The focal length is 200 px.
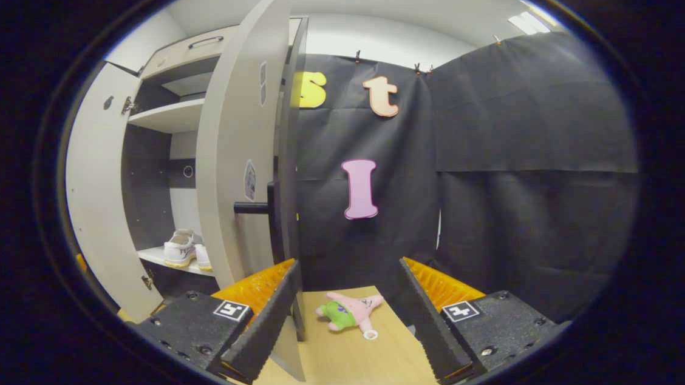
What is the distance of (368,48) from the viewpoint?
2.999ft

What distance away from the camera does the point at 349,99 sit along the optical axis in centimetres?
91.9

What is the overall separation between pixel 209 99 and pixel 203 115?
0.065ft

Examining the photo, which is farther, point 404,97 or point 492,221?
point 404,97

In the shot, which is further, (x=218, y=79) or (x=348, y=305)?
(x=348, y=305)

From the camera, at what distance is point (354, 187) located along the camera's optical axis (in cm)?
94.4

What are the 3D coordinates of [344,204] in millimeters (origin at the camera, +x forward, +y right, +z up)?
(949, 7, -68)

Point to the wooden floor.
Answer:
(345, 359)

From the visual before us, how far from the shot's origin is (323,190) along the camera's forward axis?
0.935m

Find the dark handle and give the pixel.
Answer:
(251, 207)

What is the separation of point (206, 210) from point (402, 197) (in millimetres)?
928

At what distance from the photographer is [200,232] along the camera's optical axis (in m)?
0.565

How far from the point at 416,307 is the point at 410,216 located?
0.944 metres

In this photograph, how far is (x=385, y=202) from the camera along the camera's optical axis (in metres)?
0.972

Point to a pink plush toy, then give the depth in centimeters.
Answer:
[349,314], 56.6 centimeters

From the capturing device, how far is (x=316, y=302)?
2.544 feet

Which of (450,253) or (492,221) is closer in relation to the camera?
(492,221)

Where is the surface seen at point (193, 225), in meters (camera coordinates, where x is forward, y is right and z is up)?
(0.557, -0.554, -0.141)

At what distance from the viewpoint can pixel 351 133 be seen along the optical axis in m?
0.926

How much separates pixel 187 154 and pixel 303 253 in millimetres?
750
